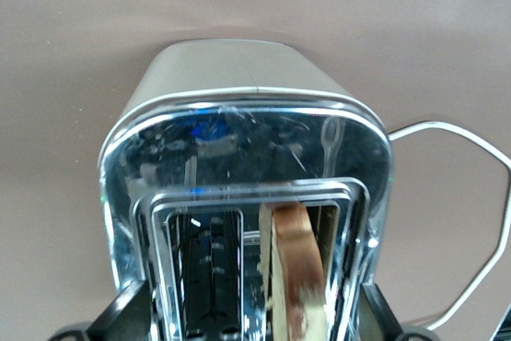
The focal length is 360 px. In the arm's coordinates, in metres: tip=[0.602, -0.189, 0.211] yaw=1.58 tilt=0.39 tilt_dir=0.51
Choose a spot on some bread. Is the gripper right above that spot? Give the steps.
Bread: pixel (290, 253)
Spot straight below the gripper: (248, 245)
Offset right in the picture ~ 0.017 m
Offset up in the picture ~ 0.013 m (measured in the arm's xy plane; from this camera angle, the point appears below the landing spot)
Picture right, in the arm's axes = (cos(yaw), sin(yaw)) = (cos(1.58), sin(1.58)) = (-0.009, 1.000)
Picture up, in the arm's axes = (-sin(yaw), cos(yaw)) = (-1.000, -0.009)
Move = offset right * picture right + offset up * picture up = 0.017 * (-0.009, 1.000) + 0.013 * (-1.000, -0.009) = (-0.013, 0.017) m
Goal = tip + move = (0.602, -0.189) + (-0.013, 0.017) = (0.589, -0.172) m
Length of the move = sqrt((-0.013)**2 + 0.017**2) = 0.021 m
Lined up (within 0.02 m)? 0.021 >= 0.02, so no
